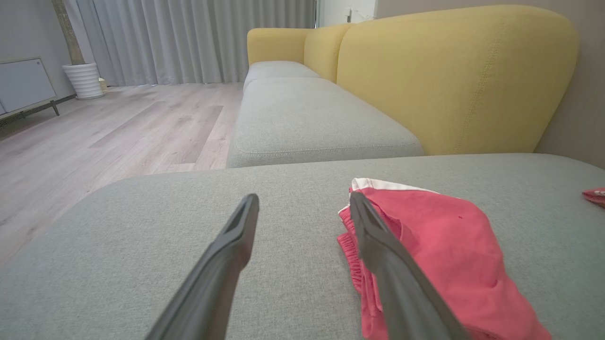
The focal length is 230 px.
The pale wooden floor at pixel (118, 128) and pixel (151, 268): distance?
79.0 in.
Pixel (472, 165) and pixel (92, 29): distance?
172.5 in.
Pixel (366, 129) and pixel (62, 69): distance?
138.2 in.
Pixel (224, 175) and pixel (99, 37): distance?
159.4 in.
Pixel (151, 268) and the pale wooden floor at pixel (118, 128): how much farther off is the second one?
58.7 in.
Say whether pixel (366, 129) is located less than 20 in from the camera that shot this. (Y/N)
N.
Along the viewing direction, how far away is pixel (472, 165)?
17.4 in.
Depth to pixel (92, 29), please.
112.7 in.
